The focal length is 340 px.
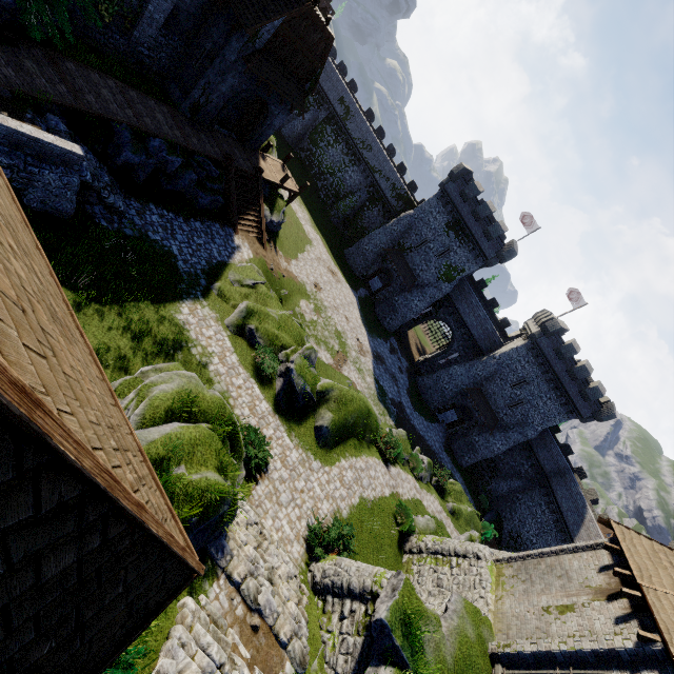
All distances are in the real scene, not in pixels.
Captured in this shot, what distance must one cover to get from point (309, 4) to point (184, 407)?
70.1 ft

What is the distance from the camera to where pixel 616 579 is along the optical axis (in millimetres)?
13227

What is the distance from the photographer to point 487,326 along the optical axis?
4181 centimetres

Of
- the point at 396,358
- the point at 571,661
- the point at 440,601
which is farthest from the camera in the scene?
the point at 396,358

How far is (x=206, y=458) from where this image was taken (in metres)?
9.15

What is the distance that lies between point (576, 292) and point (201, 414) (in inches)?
1850

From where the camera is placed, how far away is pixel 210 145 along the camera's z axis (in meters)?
21.0

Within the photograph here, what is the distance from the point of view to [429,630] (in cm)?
1091

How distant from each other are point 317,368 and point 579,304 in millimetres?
36613

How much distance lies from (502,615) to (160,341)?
1853cm

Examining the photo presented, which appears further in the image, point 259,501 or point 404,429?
point 404,429

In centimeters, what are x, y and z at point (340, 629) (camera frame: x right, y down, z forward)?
(12, 971, 1120)

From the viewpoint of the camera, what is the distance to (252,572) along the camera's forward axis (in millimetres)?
10016

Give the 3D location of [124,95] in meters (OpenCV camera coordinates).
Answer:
(-10.49, -11.95, 16.66)

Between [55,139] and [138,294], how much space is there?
5.77m

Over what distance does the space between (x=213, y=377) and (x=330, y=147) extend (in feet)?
139

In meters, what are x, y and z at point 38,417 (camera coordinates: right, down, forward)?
(-1.15, 0.31, 1.30)

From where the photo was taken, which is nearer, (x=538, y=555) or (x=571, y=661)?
(x=571, y=661)

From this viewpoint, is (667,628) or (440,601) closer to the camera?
(667,628)

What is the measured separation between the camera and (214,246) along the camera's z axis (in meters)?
20.0

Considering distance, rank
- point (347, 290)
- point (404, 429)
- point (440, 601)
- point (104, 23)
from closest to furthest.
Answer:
point (440, 601)
point (104, 23)
point (404, 429)
point (347, 290)

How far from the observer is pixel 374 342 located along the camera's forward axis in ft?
125

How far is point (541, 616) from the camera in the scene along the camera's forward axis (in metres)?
13.4
